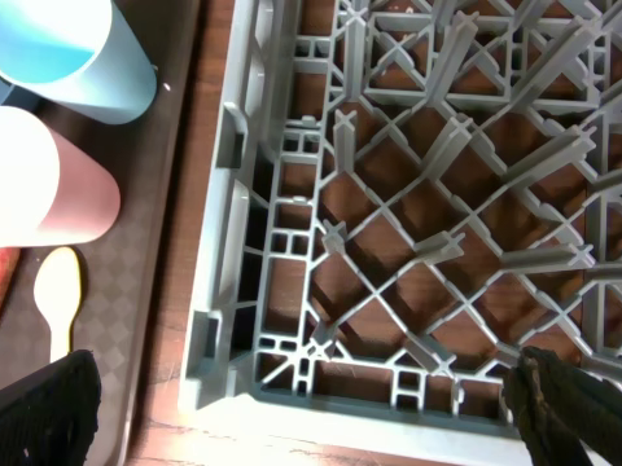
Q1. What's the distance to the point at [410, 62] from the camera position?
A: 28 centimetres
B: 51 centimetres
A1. A

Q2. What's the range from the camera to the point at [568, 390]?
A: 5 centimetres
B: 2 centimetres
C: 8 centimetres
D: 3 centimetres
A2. C

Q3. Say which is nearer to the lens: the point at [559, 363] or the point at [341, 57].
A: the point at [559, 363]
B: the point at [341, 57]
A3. A

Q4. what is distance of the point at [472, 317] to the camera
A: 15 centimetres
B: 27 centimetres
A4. B

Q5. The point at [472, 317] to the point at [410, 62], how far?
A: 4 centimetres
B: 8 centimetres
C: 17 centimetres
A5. C

